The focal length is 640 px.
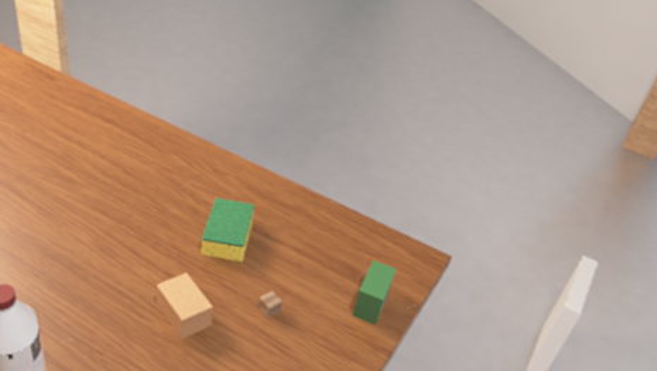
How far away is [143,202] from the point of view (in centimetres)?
117.2

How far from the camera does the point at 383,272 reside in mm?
1045

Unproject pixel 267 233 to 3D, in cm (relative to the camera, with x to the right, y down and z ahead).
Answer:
(-11.2, 8.8, 116.2)

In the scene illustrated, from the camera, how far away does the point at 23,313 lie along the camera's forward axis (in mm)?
757

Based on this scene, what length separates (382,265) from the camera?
1057 millimetres

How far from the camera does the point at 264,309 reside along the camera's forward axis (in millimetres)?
1005

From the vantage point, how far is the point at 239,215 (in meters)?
1.128

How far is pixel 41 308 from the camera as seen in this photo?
3.102 feet

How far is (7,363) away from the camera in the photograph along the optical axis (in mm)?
763

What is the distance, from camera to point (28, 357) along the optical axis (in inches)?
30.65
